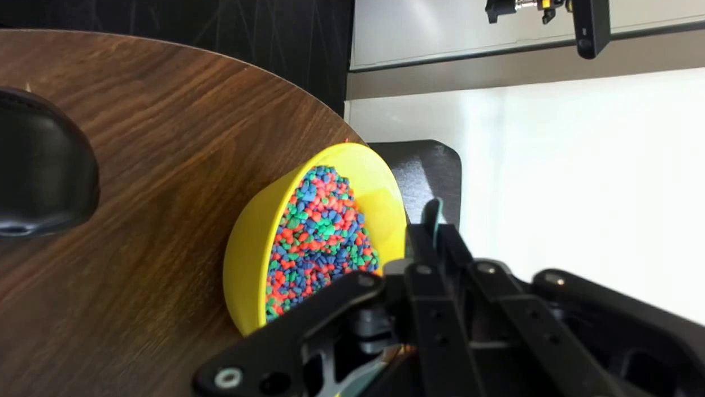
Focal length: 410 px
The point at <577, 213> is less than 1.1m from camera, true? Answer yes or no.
no
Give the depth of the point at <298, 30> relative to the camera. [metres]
1.798m
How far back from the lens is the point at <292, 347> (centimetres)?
9.2cm
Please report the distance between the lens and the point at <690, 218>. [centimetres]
150.8cm
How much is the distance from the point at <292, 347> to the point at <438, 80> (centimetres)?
209.0cm
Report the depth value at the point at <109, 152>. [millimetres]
209mm
